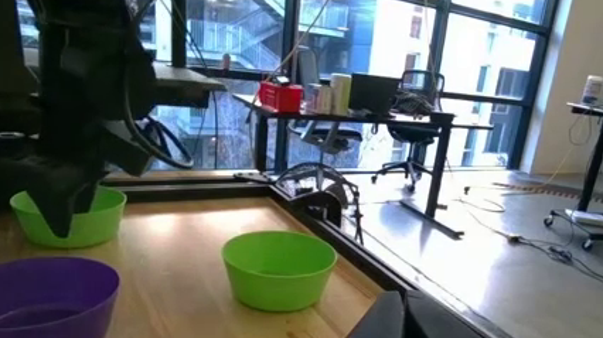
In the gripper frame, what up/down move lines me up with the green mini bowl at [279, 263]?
The up/down offset of the green mini bowl at [279, 263] from the tool axis, in the end effector's frame, is 16.4 centimetres down.
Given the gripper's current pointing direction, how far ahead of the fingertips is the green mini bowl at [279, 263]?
Roughly 38.3 centimetres.
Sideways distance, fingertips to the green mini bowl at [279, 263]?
10.6 centimetres to the left to line up with the green mini bowl at [279, 263].
